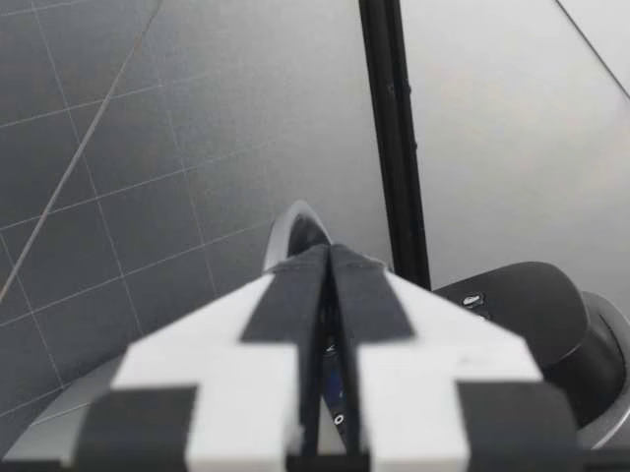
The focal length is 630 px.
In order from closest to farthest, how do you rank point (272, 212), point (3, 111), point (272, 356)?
point (272, 356), point (3, 111), point (272, 212)

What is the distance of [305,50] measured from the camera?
38.4cm

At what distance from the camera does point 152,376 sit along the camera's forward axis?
0.063 meters

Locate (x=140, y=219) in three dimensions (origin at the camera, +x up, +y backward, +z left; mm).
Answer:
(7, -356, 110)

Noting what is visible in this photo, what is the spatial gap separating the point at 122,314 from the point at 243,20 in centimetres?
18.4

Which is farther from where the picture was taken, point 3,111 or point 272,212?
point 272,212

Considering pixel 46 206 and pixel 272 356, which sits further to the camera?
pixel 46 206

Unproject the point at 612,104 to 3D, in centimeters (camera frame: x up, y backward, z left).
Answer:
(11.0, -54.1, -24.0)

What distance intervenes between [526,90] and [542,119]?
31mm

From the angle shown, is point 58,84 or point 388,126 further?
point 388,126

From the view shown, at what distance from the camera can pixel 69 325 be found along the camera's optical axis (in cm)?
34.8

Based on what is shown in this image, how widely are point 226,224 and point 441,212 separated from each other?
170mm

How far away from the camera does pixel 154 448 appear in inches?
2.10

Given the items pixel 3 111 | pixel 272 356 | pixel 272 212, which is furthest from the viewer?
pixel 272 212

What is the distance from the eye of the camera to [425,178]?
45.6cm

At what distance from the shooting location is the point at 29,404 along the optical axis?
0.346 m

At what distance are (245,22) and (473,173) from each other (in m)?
0.211

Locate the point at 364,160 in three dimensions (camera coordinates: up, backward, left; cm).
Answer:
(4.9, -43.1, -2.1)

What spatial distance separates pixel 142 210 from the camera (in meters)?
0.355

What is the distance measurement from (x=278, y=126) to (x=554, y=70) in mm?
243

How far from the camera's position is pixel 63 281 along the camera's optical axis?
0.340m

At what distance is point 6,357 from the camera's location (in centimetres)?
33.4

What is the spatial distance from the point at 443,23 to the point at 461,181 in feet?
0.380
